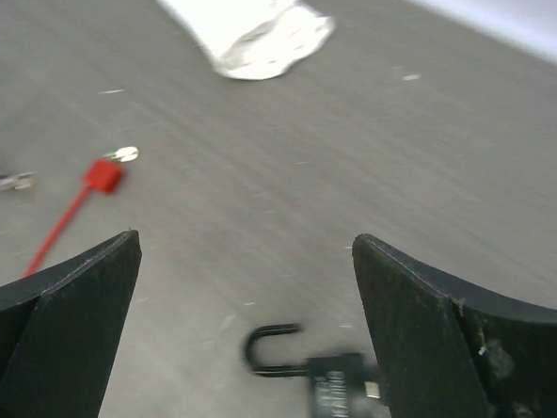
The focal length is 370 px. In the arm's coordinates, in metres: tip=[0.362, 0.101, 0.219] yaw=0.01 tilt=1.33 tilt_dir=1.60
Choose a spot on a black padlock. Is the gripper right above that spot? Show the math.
Black padlock: at (342, 385)
Going straight down, the gripper lands at: (261, 316)
Error right in the picture: about 0.063 m
Error up in the picture: about -0.056 m
Picture right, in the arm's axes = (cos(yaw), sin(yaw)) = (cos(0.01), sin(0.01)) = (1.000, 0.010)
Picture up, in the arm's axes = (-sin(yaw), cos(yaw)) = (-0.010, 1.000)
Move = error right * picture right + error up * picture up = 0.063 * (1.000, 0.010) + (-0.056) * (-0.010, 1.000) = (0.064, -0.055) m
Target = tip + move = (0.362, 0.101) + (0.064, -0.055) = (0.426, 0.046) m
Length of the move = sqrt(0.064^2 + (-0.055)^2) = 0.084 m
Lined up (within 0.02 m)? 0.084 >= 0.02, so no
